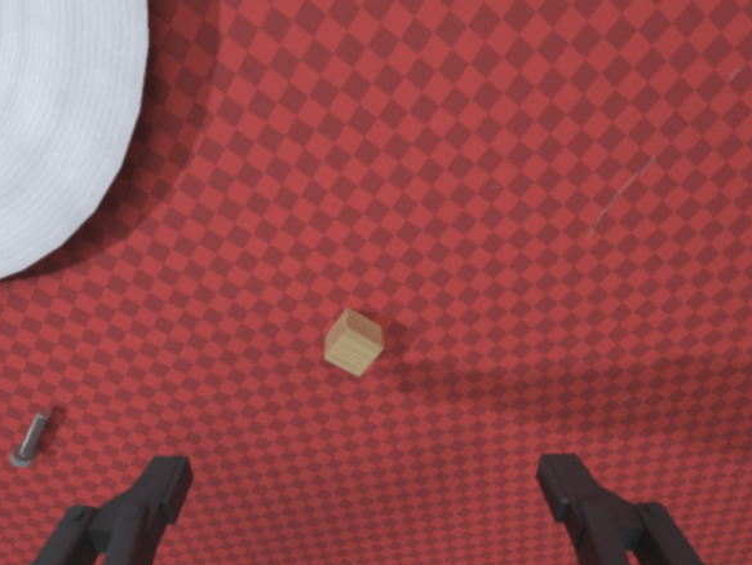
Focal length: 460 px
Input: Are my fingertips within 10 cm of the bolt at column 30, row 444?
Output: No.
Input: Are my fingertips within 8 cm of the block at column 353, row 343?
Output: Yes.
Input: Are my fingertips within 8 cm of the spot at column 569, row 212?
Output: No.
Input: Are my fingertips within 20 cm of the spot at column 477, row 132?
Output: Yes.
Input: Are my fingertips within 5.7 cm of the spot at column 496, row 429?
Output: No.
